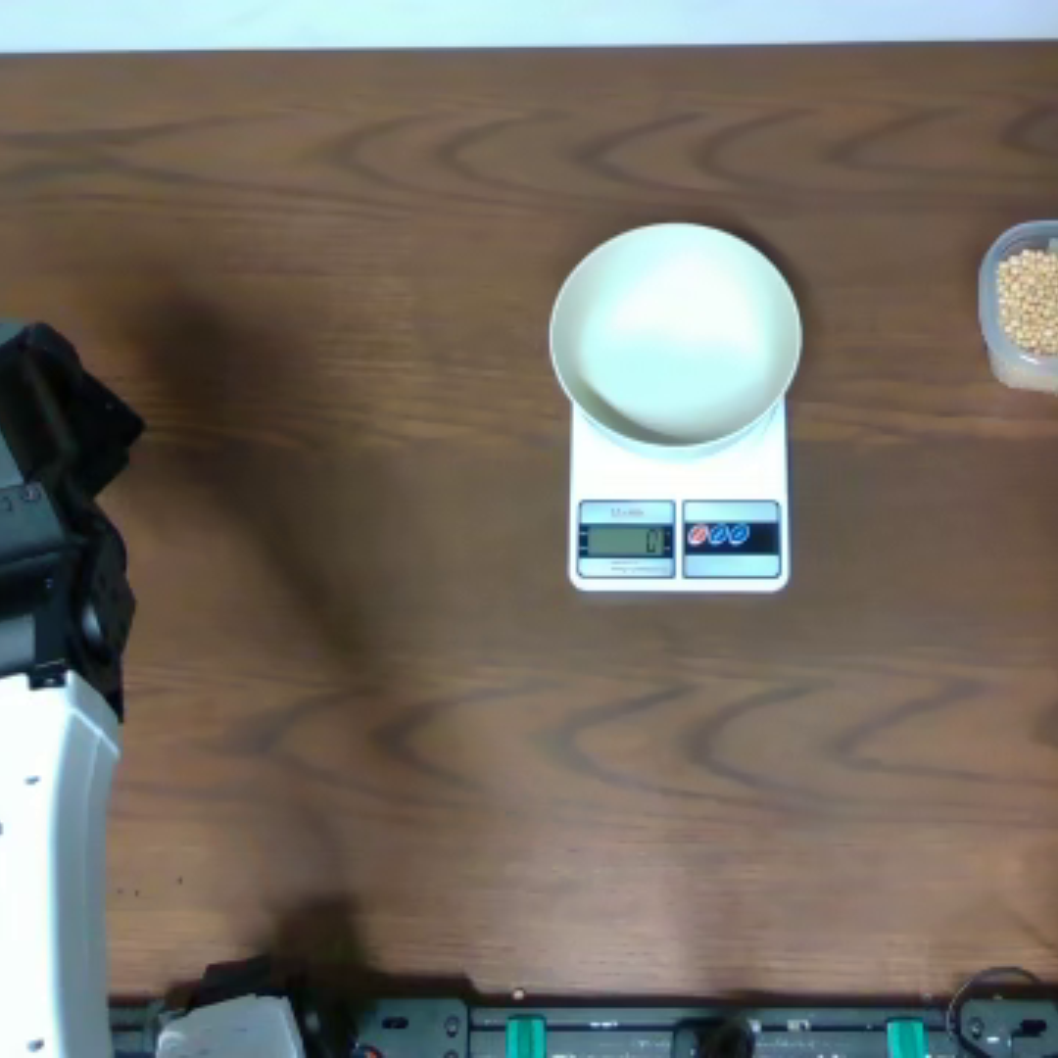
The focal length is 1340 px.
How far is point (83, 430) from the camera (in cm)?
66.9
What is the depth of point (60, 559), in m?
0.519
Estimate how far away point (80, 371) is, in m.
0.678
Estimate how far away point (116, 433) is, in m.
0.699
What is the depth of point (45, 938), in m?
0.440
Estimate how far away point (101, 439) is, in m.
0.675
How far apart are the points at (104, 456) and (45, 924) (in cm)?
29.7
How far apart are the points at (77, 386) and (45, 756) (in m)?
0.265
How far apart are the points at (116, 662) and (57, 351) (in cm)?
20.7
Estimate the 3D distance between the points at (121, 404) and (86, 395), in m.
0.018
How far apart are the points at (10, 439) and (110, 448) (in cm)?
14.6
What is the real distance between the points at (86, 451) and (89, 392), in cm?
3.3
